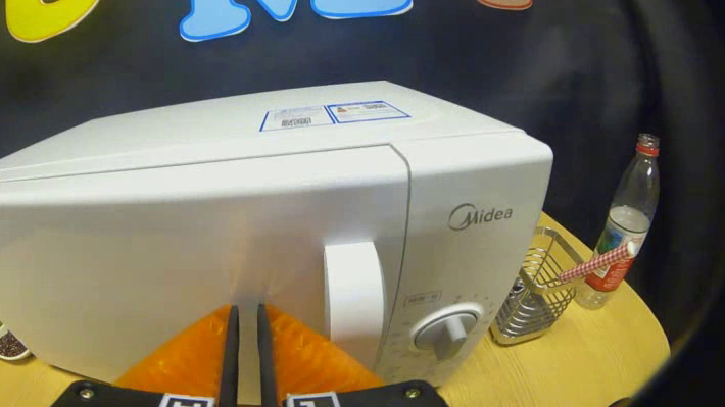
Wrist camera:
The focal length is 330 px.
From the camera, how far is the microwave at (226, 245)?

That's 11.7 cm.

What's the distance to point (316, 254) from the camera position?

About 12.6 cm.

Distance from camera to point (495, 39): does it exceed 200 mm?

Yes.

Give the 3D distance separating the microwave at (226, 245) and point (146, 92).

About 44.2 cm.

